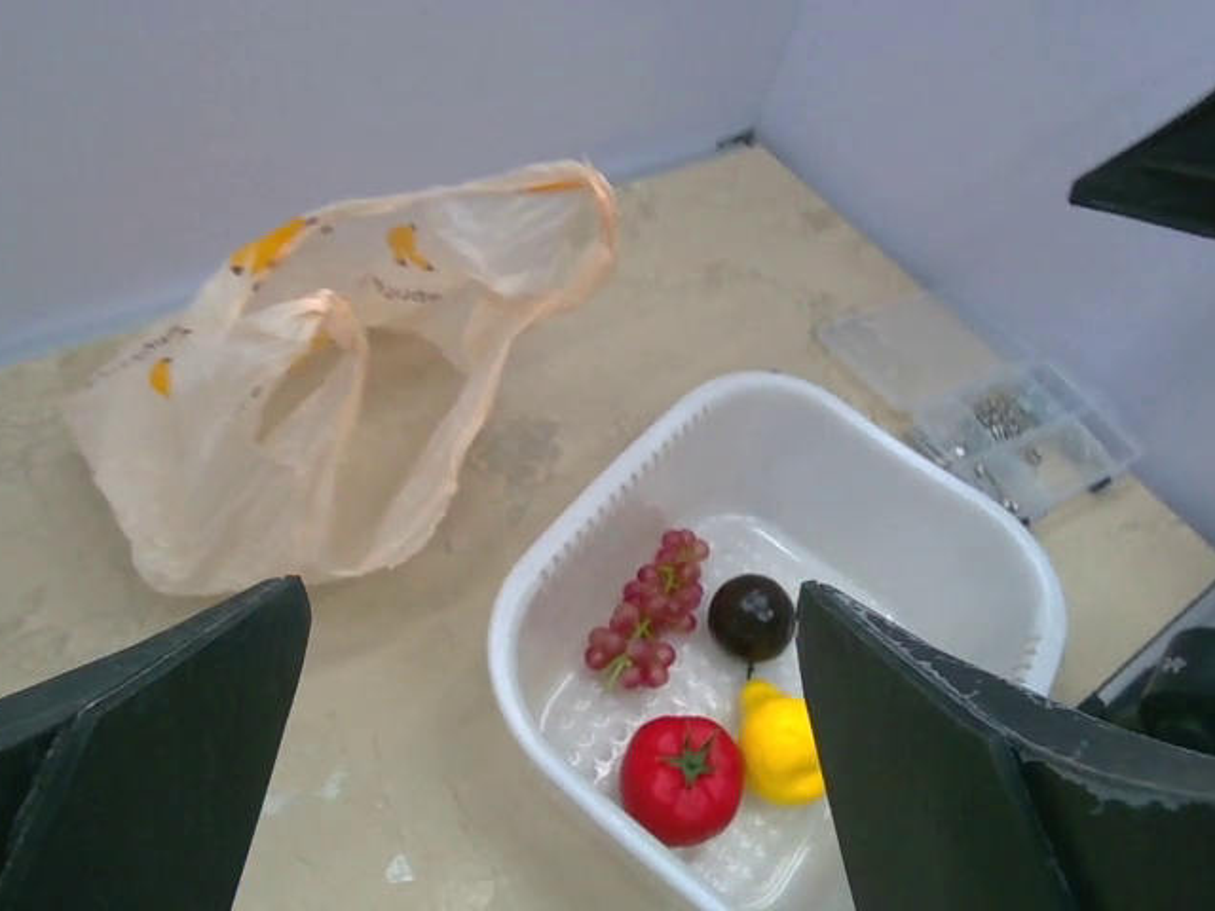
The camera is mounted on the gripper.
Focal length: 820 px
Query: To photograph it on a seamless paper sweep, which of the plastic bag at pixel (x=280, y=418) or the glossy dark purple round fruit at pixel (x=748, y=608) would need the longer sheet?
Result: the plastic bag
Query: If paint floods the photo upward from the bottom, does the red tomato-like ball stay clear of it longer than the glossy dark purple round fruit at pixel (x=748, y=608)?
Result: no
